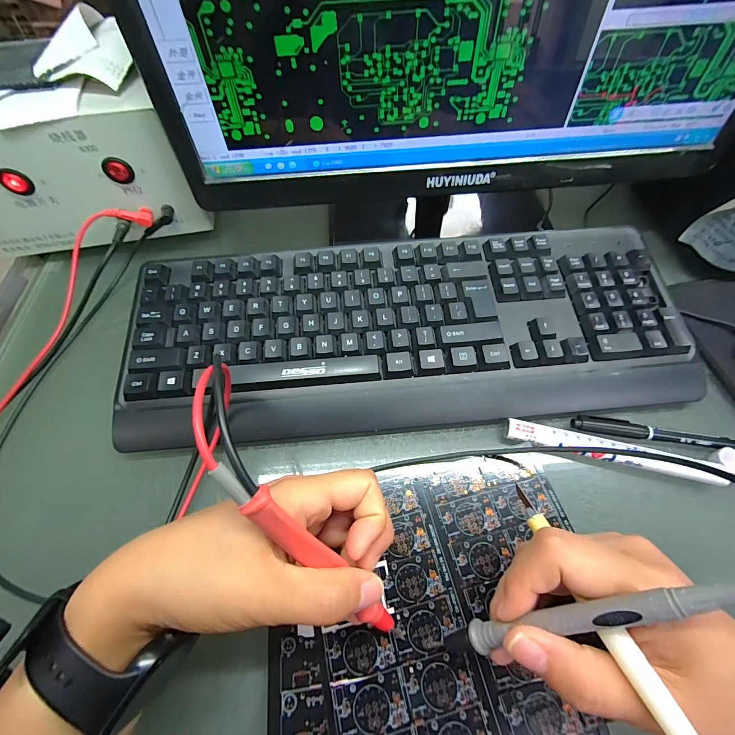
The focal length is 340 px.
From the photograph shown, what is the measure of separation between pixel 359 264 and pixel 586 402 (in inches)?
8.16

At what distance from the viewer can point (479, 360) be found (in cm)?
25.6

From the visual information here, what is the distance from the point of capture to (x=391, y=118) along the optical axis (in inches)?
9.88

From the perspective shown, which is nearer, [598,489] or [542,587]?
[542,587]

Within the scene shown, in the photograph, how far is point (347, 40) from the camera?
0.217 meters

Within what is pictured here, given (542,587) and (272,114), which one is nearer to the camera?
(542,587)

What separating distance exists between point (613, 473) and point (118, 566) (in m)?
0.301

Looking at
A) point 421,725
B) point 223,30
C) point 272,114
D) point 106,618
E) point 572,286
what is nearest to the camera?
point 106,618

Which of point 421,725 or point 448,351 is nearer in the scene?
point 421,725

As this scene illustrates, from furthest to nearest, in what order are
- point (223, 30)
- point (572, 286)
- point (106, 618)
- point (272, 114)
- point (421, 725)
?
1. point (572, 286)
2. point (272, 114)
3. point (223, 30)
4. point (421, 725)
5. point (106, 618)

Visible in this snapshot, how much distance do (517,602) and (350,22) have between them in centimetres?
33.2

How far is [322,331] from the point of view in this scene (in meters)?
0.264

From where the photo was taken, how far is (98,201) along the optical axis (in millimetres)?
308

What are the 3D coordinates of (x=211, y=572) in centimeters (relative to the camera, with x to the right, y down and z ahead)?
(-6.7, 8.8, 14.7)

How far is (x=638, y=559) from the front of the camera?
145 mm

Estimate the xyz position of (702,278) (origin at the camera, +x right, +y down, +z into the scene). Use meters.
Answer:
(0.321, -0.085, 0.327)

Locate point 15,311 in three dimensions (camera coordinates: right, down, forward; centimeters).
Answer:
(-33.5, -5.3, 32.5)

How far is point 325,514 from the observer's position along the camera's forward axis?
171mm

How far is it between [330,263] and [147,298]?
0.150 m

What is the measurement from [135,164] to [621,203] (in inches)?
19.55

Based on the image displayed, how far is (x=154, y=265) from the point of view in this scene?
290 millimetres

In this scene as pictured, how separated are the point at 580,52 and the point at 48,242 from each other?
478 mm

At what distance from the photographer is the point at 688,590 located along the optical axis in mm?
121
